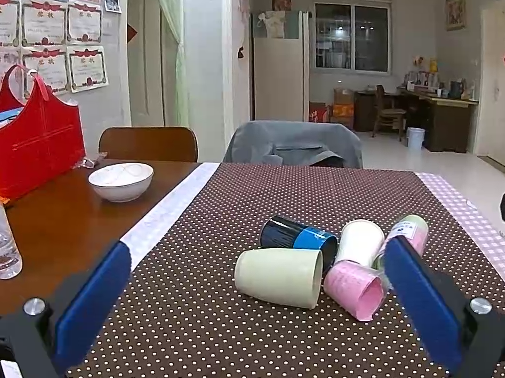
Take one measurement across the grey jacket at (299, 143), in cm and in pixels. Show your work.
Real span ≈ 49.3 cm
Opposite edges: (230, 141), (360, 146)
Apparent span = sqrt((360 - 230)^2 + (146 - 141)^2) = 130 px
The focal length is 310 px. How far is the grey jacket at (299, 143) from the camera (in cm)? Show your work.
Depth = focal length * real span / apparent span = 310 * 49.3 / 130 = 117.6 cm
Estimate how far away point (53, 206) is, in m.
0.635
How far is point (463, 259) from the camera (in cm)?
42.3
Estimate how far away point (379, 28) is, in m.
4.625
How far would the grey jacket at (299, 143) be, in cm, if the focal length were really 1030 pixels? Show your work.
Depth = focal length * real span / apparent span = 1030 * 49.3 / 130 = 390.6 cm
